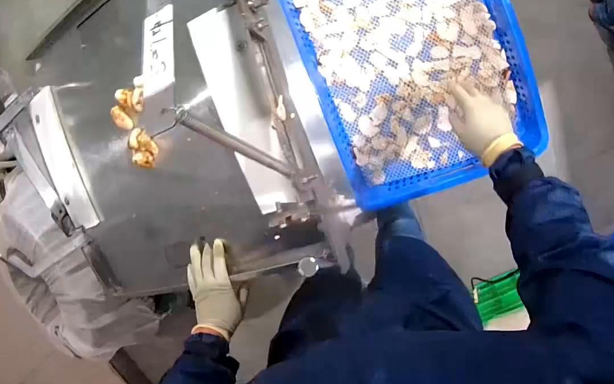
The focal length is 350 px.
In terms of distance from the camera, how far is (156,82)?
243 mm

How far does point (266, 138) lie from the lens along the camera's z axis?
19.28 inches

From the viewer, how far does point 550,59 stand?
987mm

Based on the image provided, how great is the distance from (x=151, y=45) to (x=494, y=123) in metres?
0.455

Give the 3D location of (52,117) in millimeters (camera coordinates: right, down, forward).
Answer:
(-542, -133, 584)

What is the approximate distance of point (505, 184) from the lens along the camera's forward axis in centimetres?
41.7

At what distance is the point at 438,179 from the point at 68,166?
2.523ft

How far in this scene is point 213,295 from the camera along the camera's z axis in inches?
22.93

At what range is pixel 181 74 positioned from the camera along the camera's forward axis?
0.496 meters

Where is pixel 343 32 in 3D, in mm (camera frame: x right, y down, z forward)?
(68, -314, 642)

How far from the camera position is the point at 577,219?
0.319 m

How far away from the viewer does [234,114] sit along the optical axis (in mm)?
492

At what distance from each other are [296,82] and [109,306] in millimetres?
936

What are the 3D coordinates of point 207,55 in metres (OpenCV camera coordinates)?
(-0.150, -0.193, 0.470)

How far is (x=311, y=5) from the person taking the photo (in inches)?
24.87
